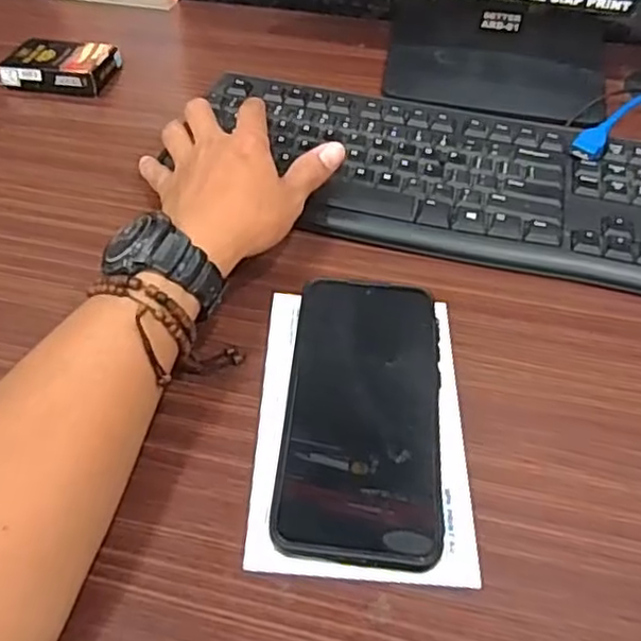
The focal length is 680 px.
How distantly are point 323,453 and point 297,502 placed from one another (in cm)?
2.6

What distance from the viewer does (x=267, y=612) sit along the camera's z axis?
32.3cm

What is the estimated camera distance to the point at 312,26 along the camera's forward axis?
2.160 ft

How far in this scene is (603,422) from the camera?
38.8cm

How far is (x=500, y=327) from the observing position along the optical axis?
420 mm

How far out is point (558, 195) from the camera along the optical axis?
475mm

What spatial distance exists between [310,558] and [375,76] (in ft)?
1.39

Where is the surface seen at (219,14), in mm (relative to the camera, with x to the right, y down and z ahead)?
(-107, -326, 674)

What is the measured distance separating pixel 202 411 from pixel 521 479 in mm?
169

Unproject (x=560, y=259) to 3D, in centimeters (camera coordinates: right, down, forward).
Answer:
(15.5, -4.3, 44.7)

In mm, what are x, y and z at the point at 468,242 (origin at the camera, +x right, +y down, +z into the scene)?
(98, -55, 454)

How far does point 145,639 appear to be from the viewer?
1.033 ft

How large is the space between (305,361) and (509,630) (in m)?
0.16

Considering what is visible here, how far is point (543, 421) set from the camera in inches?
15.19

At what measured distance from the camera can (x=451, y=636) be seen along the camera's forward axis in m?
0.32

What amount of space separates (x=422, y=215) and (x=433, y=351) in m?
0.11

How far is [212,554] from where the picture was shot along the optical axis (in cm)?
33.8

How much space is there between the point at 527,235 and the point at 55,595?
0.34 m
